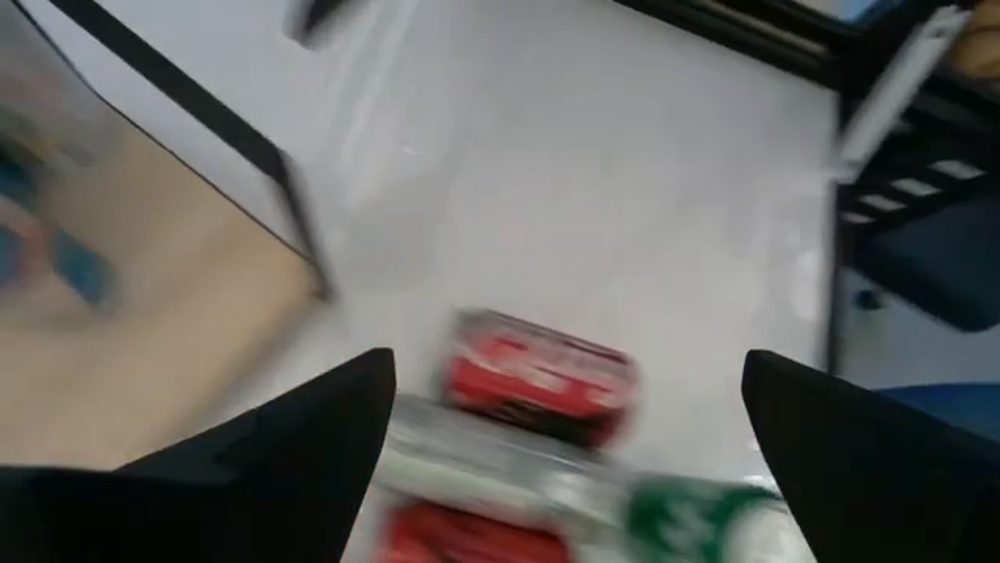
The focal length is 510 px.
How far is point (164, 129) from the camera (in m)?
0.363
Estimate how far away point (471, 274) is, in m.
0.381
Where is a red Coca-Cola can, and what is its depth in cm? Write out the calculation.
Pixel: (538, 376)
Endpoints: (451, 351), (630, 407)
Size in pixels = √((630 - 451)² + (407 - 351)²) = 188 px
Actual size ≈ 11.1 cm
Depth = focal length × actual size / size in pixels = 510 × 11.1 / 188 = 30.1 cm
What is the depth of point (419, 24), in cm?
43.4
